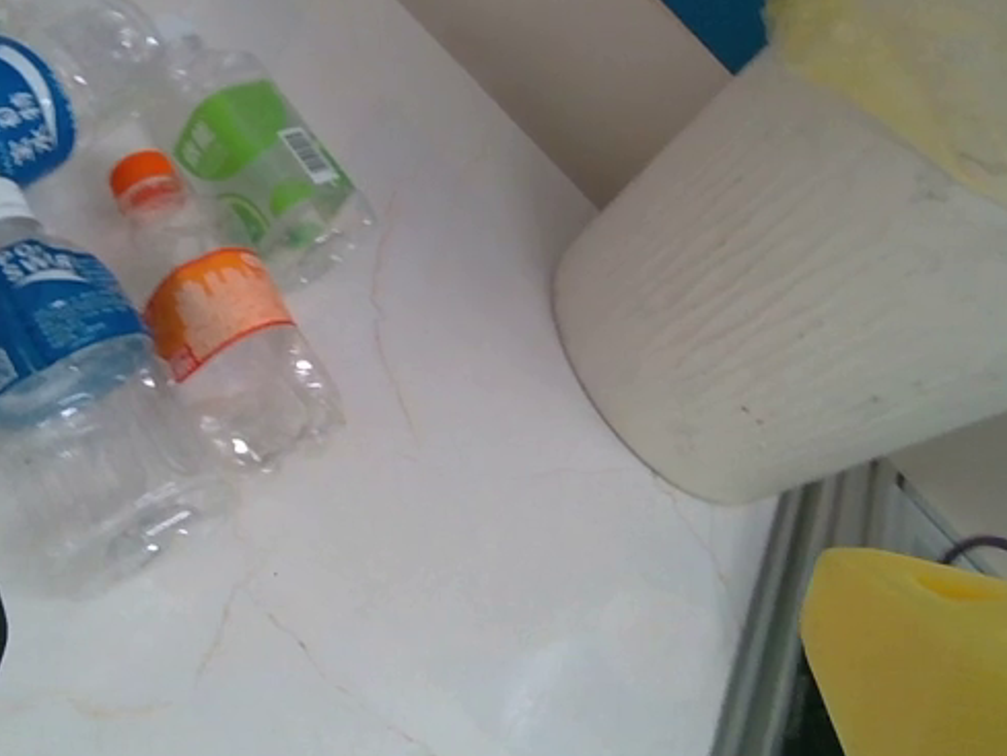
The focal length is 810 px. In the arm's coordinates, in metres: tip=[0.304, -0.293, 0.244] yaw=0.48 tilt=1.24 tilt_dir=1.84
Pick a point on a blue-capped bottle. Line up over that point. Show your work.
Blue-capped bottle: pixel (3, 106)
Where the gripper would land: below the image
Error right in the image ≈ -0.083 m
Error up in the image ≈ 0.228 m
Image right, in the arm's axes = (cos(yaw), sin(yaw)) = (cos(0.48), sin(0.48)) = (0.887, 0.462)
Image up, in the arm's axes = (-sin(yaw), cos(yaw)) = (-0.462, 0.887)
Move = error right × image right + error up × image up = -0.083 × (0.887, 0.462) + 0.228 × (-0.462, 0.887) = (-0.179, 0.164) m
New position = tip + move = (0.304, -0.293) + (-0.179, 0.164) = (0.125, -0.129) m
Length of the move = √((-0.179)² + 0.164²) = 0.243 m
Lined up before moving (within 0.02 m)? 0.243 ≥ 0.02, so no
